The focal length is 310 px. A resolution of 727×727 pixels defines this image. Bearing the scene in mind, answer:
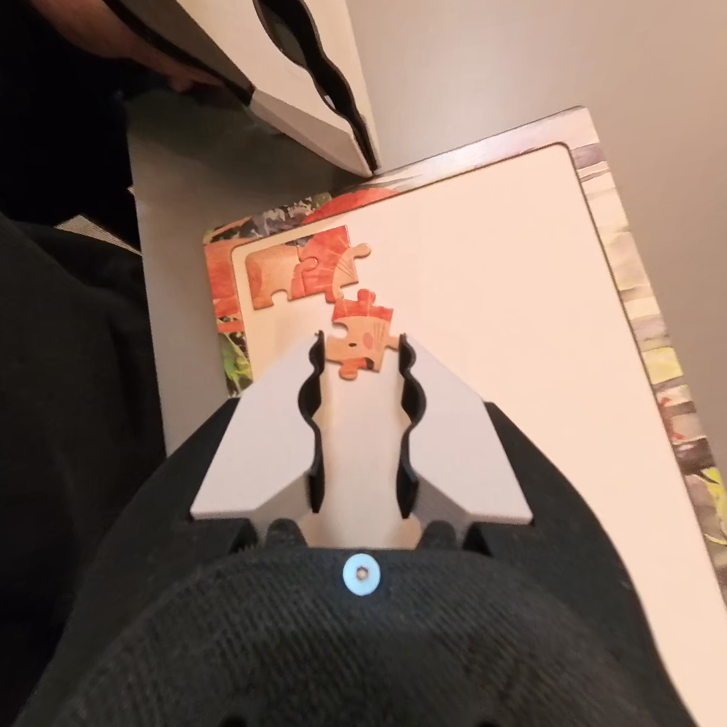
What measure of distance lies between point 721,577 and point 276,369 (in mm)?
199

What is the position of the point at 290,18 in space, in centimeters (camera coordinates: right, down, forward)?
(-3.2, -14.9, 13.2)

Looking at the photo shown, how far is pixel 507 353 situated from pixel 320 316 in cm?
9.9

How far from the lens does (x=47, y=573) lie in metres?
0.138

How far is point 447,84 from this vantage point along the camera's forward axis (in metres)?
0.169

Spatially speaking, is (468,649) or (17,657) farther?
(17,657)

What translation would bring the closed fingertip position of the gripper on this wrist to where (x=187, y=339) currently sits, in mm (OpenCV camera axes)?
(-105, 0, 30)

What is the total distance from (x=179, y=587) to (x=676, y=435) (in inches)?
7.37

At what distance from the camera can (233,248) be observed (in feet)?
0.601

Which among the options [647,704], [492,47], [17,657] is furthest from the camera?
[492,47]

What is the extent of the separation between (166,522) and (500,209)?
184 mm

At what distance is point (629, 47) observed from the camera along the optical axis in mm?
153

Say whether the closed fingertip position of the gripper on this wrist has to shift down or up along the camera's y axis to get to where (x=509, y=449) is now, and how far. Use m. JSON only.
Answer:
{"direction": "down", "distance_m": 0.036}

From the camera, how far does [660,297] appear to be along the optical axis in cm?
14.0

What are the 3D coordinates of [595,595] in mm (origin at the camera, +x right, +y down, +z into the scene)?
(39, 39, 51)

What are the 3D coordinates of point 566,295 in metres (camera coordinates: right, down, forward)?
(0.098, -0.033, 0.148)

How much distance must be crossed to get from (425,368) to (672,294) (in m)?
0.128

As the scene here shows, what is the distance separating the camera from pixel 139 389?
179mm

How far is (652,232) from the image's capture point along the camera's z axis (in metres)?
0.144

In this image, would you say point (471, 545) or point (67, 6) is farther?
point (67, 6)

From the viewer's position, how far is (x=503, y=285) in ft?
0.504

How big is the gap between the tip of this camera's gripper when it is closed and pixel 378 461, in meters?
0.065

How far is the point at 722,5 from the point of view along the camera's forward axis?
0.483 feet

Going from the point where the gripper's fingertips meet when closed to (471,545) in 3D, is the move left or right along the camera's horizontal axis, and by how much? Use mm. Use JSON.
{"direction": "right", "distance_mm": 23}

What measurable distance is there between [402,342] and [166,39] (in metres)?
0.140

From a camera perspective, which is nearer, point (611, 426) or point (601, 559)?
point (601, 559)

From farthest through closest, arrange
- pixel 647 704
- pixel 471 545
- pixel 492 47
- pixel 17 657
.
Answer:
pixel 492 47 > pixel 17 657 > pixel 471 545 > pixel 647 704
